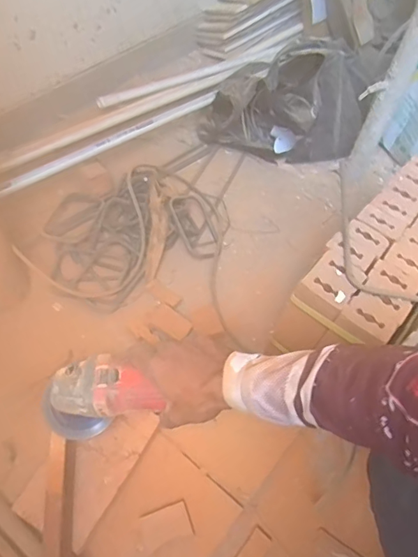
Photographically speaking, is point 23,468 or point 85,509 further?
point 23,468

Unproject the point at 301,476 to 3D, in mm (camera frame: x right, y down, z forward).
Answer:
(137, 293, 691)

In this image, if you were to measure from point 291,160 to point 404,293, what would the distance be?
49.8 centimetres

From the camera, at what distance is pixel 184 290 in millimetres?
819

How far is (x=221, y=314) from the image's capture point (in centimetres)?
80.4

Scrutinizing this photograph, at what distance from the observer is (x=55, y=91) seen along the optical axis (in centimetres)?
96.1

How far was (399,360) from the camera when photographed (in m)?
0.356

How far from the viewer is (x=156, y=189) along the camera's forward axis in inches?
33.47

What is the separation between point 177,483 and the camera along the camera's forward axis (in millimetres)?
650

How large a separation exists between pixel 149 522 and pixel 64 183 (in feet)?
1.928

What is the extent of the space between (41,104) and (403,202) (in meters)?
0.728

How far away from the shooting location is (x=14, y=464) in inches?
25.24

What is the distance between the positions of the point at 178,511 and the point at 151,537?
0.046 m

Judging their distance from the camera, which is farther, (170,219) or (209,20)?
(209,20)

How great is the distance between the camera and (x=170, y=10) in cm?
110.1

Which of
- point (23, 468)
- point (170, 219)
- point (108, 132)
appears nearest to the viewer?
point (23, 468)

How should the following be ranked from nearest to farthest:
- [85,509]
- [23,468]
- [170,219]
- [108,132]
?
[85,509], [23,468], [170,219], [108,132]

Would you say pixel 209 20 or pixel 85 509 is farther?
pixel 209 20

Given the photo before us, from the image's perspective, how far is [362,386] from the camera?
36.3 cm

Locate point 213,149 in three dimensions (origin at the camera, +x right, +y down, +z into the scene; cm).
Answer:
(1.0, -28.7, 103.1)

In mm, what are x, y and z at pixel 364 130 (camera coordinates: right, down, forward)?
(321, -305, 952)

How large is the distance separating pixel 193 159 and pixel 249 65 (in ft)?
0.952

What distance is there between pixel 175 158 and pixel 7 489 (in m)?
0.703
